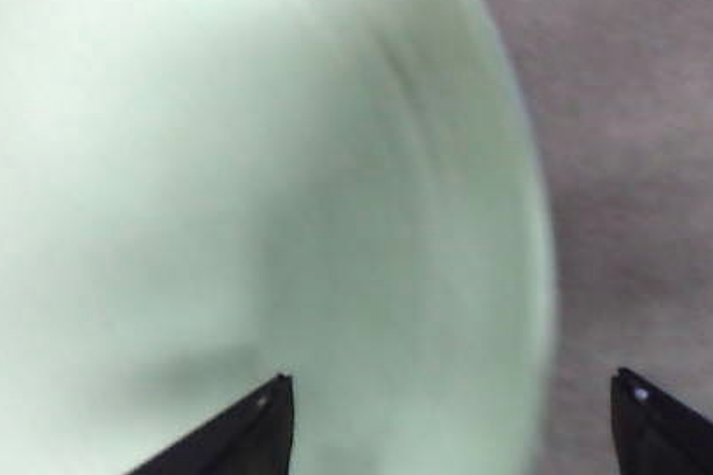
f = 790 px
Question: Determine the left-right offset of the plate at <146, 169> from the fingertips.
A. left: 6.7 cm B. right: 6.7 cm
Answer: A.

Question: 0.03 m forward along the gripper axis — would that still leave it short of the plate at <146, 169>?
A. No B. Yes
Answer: B.

